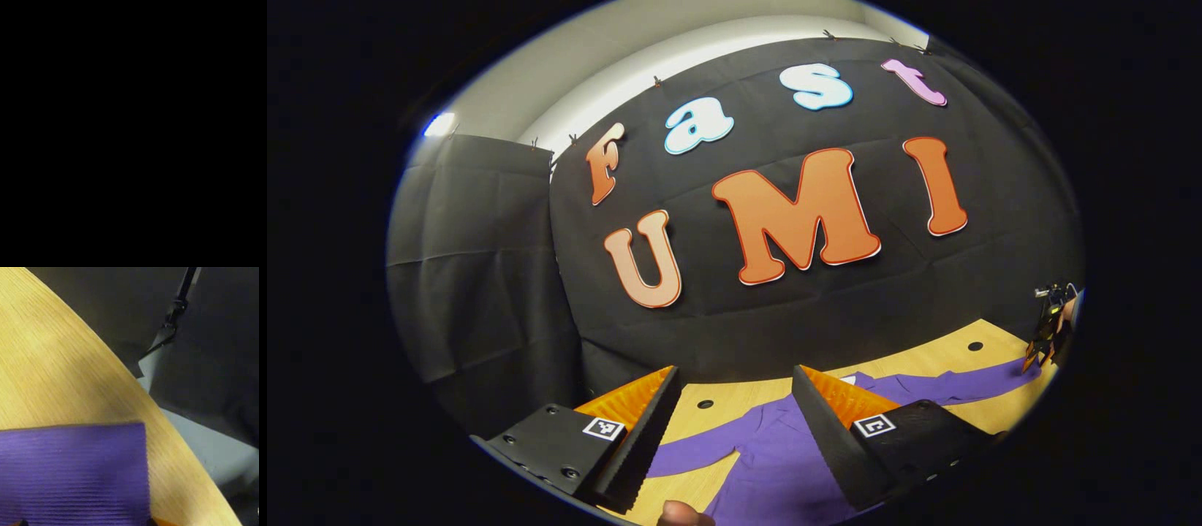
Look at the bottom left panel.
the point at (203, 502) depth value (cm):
14.7
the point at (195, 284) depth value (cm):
45.8
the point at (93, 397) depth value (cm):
16.8
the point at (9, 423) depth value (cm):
15.2
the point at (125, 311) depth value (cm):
54.6
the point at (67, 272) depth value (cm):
38.2
